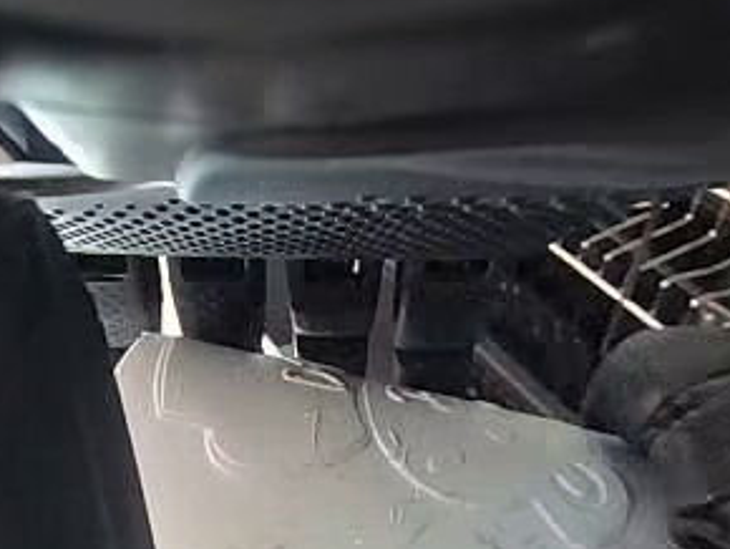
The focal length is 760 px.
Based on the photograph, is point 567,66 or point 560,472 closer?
point 567,66

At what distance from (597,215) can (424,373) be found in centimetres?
6.2

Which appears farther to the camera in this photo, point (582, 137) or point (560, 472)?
point (560, 472)

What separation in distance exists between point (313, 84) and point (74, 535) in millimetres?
41

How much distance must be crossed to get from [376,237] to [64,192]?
0.113 ft

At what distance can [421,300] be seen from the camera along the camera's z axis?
0.128m

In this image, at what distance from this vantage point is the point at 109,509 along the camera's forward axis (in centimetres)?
6.6

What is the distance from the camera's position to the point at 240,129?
0.056 metres

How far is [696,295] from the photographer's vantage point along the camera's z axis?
1.633 ft

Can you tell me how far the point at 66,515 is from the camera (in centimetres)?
5.9

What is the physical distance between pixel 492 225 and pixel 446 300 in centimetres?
4.4

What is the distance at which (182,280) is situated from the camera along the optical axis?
11.9 cm

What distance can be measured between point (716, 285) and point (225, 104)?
50.0 cm

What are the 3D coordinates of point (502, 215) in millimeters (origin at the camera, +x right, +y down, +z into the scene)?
(14, -6, 82)

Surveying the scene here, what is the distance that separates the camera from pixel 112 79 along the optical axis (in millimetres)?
51

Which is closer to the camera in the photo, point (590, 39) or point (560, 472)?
point (590, 39)

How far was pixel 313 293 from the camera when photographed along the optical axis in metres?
0.134

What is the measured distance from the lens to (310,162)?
5.9 cm

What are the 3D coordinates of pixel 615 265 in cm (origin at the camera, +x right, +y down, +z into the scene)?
(15.9, -0.2, 52.0)

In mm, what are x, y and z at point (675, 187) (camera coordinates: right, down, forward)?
(25, -7, 69)

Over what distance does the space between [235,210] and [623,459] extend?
0.056m
